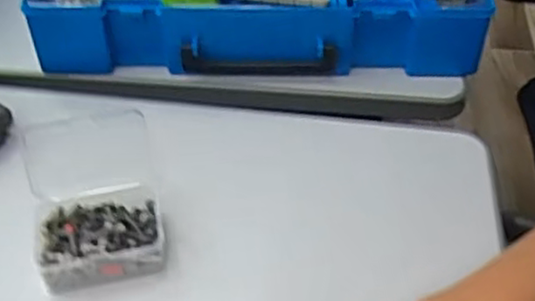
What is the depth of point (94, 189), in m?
0.43
